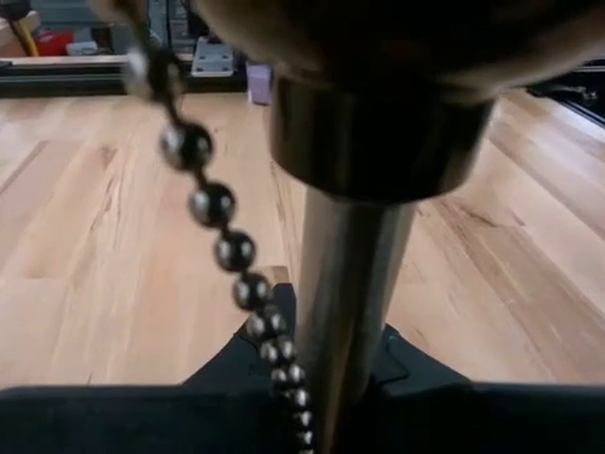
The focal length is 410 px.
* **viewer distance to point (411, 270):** 10.3 inches.
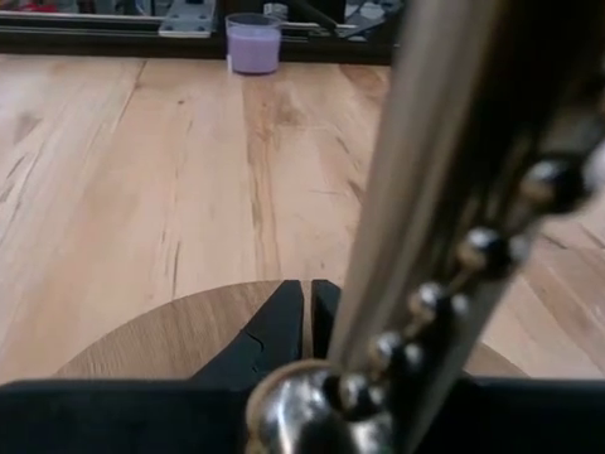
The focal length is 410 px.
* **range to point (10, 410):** 1.3 inches.
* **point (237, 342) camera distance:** 2.8 inches.
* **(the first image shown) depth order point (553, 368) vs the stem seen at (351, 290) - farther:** Point (553, 368).
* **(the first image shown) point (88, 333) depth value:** 8.2 inches.
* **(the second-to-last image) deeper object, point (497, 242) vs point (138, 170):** Point (138, 170).
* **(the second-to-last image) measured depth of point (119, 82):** 18.3 inches.
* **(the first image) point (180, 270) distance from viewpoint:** 9.8 inches.
